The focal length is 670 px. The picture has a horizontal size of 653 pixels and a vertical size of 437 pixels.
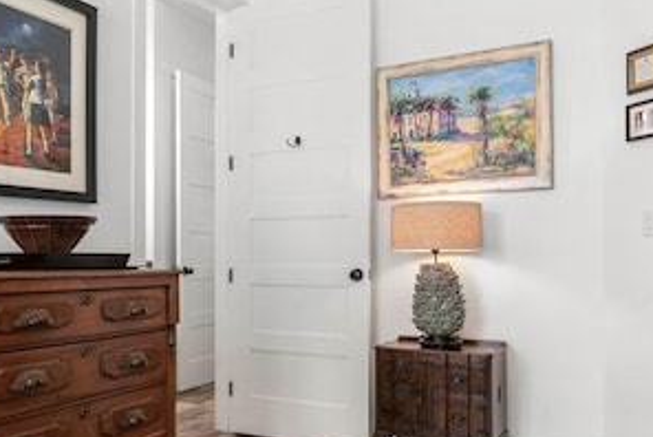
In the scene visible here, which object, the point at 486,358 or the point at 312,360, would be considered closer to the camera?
the point at 486,358

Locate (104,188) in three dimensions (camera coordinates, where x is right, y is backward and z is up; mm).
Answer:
(-970, -2835, 129)

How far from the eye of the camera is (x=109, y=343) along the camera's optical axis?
7.09 feet

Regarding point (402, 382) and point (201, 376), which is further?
point (201, 376)

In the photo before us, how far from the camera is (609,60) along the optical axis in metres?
3.29

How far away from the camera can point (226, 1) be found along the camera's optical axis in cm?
387

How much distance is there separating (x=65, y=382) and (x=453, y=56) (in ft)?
8.33

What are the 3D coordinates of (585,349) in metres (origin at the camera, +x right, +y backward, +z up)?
(1.16, -3.28, -0.61)

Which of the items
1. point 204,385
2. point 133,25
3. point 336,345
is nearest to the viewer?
point 133,25

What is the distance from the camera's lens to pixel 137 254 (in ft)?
10.4

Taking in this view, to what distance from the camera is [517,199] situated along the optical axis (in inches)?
135

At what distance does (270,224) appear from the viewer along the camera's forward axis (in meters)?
3.83

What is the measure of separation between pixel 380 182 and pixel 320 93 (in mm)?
581

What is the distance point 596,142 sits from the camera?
3.31 m

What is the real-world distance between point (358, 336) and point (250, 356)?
0.68 meters

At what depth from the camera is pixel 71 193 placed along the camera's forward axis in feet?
8.58

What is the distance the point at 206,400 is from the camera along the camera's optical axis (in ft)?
15.6

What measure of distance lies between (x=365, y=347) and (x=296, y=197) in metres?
0.90

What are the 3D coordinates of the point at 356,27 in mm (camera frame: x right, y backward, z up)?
(131, -3708, 996)

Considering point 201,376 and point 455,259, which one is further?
point 201,376

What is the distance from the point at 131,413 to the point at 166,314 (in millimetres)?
398

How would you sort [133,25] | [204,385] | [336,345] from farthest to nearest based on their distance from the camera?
[204,385] > [336,345] > [133,25]

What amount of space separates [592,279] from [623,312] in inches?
8.0
